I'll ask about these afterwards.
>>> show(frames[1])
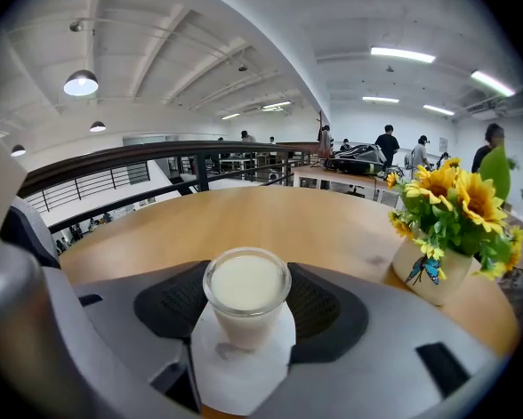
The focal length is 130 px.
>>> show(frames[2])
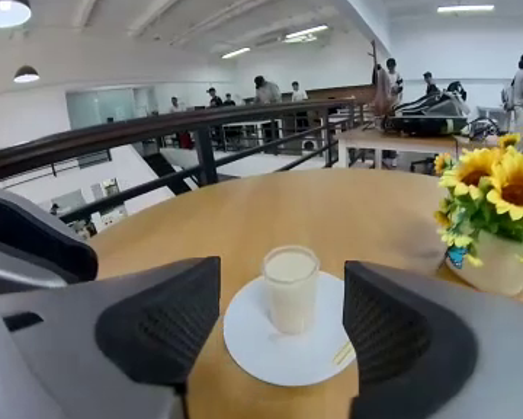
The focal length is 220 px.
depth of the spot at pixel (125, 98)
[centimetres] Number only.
547.4
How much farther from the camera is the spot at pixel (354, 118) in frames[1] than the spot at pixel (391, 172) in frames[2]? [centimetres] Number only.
356.6
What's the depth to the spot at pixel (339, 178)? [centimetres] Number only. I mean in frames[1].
99.8
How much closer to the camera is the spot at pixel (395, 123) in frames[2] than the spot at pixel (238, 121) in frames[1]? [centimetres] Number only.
573.7
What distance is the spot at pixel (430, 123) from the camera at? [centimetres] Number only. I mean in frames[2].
89.8
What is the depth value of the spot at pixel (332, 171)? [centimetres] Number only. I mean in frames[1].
112.8
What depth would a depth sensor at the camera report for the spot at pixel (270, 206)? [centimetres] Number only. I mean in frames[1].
41.6
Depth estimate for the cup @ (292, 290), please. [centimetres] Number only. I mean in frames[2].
19.3
